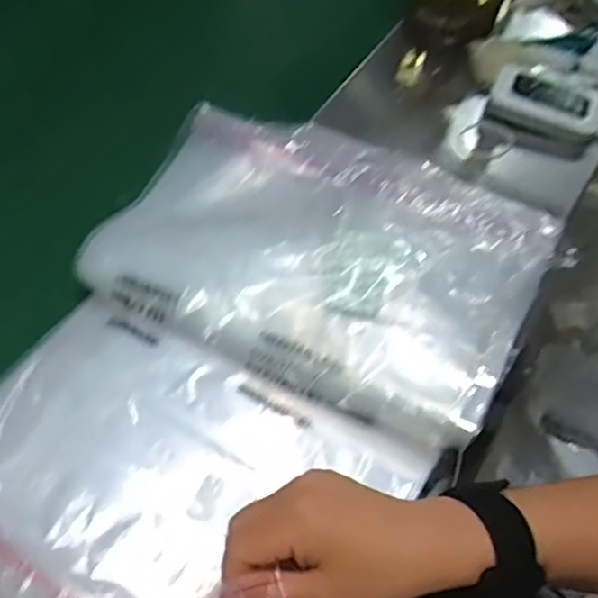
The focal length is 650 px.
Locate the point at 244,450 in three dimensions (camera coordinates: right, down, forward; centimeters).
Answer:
(-3.6, 10.2, 42.2)

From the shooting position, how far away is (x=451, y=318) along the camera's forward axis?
449mm

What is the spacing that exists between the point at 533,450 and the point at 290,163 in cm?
50.4

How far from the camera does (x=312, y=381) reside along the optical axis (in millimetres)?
444

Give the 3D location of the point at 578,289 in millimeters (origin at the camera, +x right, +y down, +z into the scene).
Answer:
(372, -7, 934)

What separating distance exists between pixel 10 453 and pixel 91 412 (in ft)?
0.198

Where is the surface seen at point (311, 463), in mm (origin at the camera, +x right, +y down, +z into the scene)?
(8, 109, 423)

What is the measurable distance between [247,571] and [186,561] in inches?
3.07

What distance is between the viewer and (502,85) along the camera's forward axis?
644 mm

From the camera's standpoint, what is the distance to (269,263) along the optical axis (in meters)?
0.469

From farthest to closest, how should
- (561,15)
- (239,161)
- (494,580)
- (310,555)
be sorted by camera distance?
(561,15) → (239,161) → (494,580) → (310,555)

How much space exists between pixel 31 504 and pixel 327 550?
0.659 feet

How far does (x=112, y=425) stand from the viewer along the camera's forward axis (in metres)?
0.426

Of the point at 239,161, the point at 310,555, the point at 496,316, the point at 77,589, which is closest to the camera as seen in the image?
the point at 310,555

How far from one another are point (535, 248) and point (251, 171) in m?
0.226

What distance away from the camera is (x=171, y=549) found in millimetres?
382

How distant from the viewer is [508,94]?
63.5 cm

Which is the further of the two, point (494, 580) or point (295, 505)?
point (494, 580)

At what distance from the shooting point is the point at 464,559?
0.317 m

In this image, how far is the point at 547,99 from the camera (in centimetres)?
64.9

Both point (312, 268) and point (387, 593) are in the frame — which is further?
point (312, 268)

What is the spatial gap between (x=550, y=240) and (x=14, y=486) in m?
0.432

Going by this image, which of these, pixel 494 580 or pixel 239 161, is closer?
pixel 494 580
